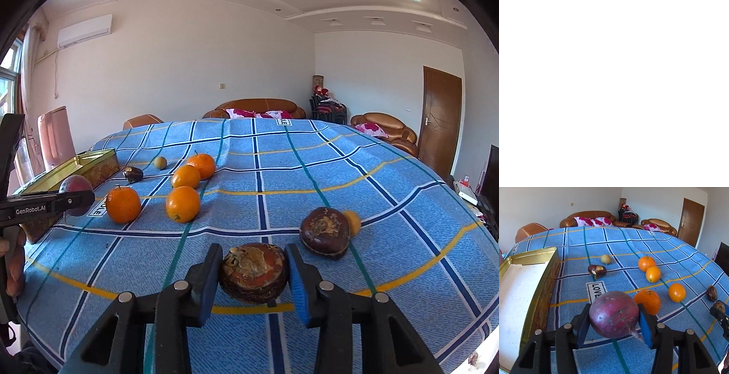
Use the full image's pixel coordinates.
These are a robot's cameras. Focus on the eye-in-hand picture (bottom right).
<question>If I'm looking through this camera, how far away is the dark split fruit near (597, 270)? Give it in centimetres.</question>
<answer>20.8 cm</answer>
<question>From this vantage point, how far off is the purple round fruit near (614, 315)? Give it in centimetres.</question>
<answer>8.4 cm</answer>
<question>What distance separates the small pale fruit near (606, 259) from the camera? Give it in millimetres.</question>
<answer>269 mm</answer>
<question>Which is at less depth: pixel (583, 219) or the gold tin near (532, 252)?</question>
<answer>the gold tin near (532, 252)</answer>
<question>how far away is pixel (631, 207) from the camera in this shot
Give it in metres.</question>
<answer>3.540 m</answer>
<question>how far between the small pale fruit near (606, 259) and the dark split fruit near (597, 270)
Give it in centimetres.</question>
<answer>7.2 cm</answer>
